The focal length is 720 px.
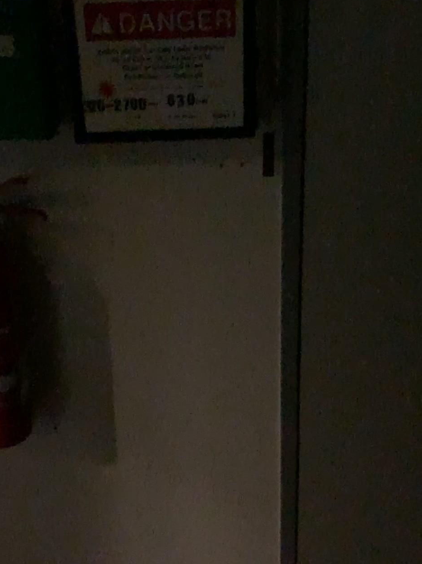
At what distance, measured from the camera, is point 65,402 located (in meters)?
1.50

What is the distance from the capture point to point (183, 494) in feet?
5.25

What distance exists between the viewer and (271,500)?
5.29 ft

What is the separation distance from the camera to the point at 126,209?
1.33m

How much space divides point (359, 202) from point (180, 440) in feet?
2.05

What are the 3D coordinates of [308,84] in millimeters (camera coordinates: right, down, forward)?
(170, -343, 1233)

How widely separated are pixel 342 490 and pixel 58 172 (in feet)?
2.99

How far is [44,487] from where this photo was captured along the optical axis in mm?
1587

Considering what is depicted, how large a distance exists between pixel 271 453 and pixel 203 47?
0.86m

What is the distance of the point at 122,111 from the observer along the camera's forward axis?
118 cm

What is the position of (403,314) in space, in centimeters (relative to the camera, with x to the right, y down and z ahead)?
(38, 6, 142)

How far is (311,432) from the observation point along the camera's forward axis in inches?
60.2

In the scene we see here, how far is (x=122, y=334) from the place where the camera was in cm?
144

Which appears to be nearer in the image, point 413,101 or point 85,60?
point 85,60

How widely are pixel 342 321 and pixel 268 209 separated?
0.28m

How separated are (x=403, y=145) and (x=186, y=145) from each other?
39cm

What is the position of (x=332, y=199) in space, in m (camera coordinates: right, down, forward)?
(0.22, -0.15, 1.32)

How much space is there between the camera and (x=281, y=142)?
1.26 m

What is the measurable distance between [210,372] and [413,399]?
0.42m
